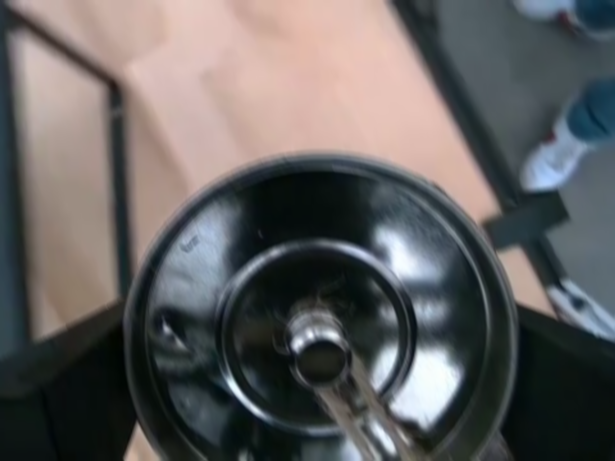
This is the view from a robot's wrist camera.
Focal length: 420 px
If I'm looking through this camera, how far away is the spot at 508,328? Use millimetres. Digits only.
86
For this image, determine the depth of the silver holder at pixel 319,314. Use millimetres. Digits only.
82
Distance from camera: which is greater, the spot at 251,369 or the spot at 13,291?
spot at 13,291
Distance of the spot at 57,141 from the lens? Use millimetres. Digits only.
304
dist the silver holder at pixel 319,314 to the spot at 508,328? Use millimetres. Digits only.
38
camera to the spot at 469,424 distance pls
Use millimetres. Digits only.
83
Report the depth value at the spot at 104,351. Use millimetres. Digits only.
71
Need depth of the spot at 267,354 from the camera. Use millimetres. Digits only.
86
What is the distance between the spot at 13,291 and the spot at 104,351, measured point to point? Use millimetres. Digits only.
140
